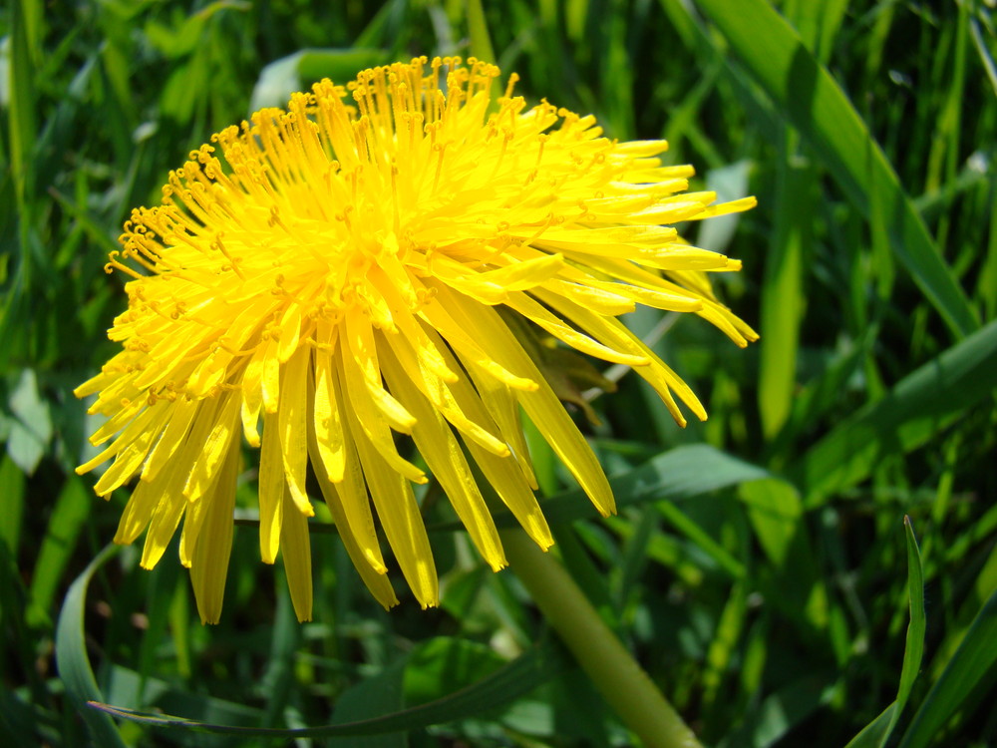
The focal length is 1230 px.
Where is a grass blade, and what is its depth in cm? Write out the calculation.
Position in the image: (402, 719)
Edge pixels: (103, 715), (561, 667)
Apparent size = √((561 − 103)² + (715 − 667)²) = 461 px
Actual size ≈ 3.1 cm
Depth = focal length × actual size ÷ apparent size = 1230 × 3.1 ÷ 461 = 8.3 cm
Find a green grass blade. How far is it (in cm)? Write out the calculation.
Position in the image: (784, 293)
Edge pixels: (770, 437), (788, 152)
Apparent size = √((788 − 770)² + (437 − 152)²) = 286 px
Actual size ≈ 2.4 cm
Depth = focal length × actual size ÷ apparent size = 1230 × 2.4 ÷ 286 = 10.3 cm
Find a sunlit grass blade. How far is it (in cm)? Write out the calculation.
Position in the image: (654, 483)
Edge pixels: (430, 528), (762, 468)
Apparent size = √((762 − 430)² + (528 − 468)²) = 337 px
Actual size ≈ 2.4 cm
Depth = focal length × actual size ÷ apparent size = 1230 × 2.4 ÷ 337 = 8.8 cm
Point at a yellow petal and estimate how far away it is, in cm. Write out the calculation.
Position in the image: (448, 464)
Edge pixels: (386, 346), (501, 567)
Apparent size = √((501 − 386)² + (567 − 346)²) = 249 px
Actual size ≈ 1.5 cm
Depth = focal length × actual size ÷ apparent size = 1230 × 1.5 ÷ 249 = 7.4 cm
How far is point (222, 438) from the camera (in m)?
0.077
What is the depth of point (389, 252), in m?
0.078
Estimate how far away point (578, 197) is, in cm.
8.1
